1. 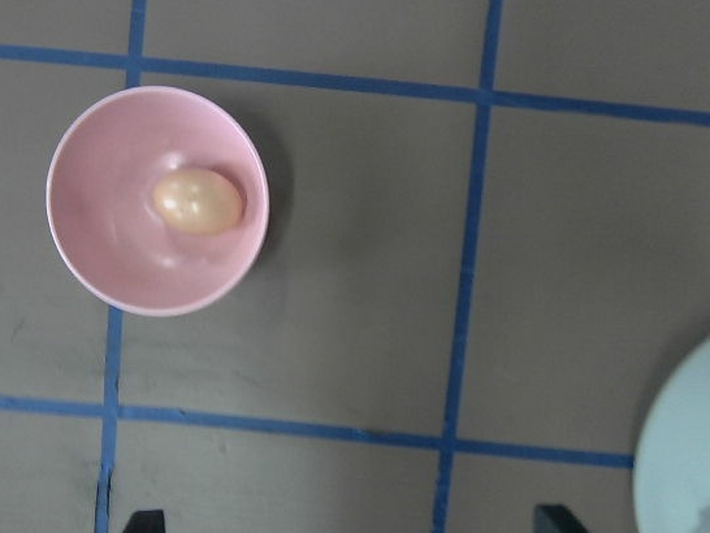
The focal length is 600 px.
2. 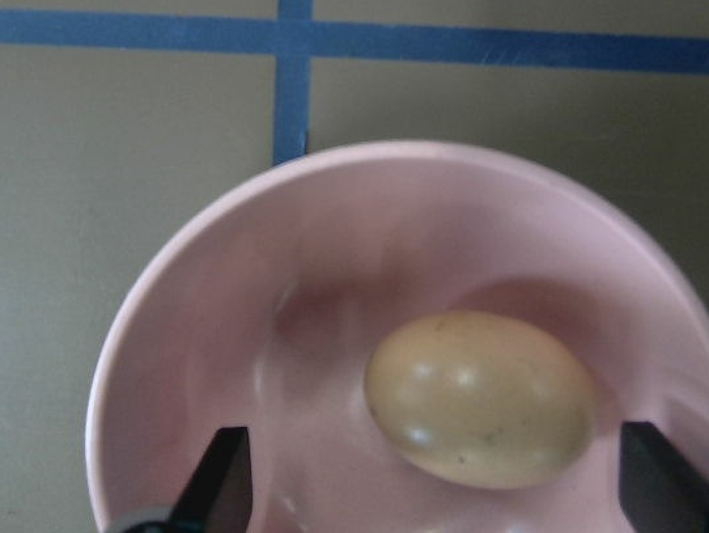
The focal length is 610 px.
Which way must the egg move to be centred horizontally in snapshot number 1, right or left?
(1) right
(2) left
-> (1)
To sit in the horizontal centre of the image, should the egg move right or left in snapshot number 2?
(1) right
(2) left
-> (2)
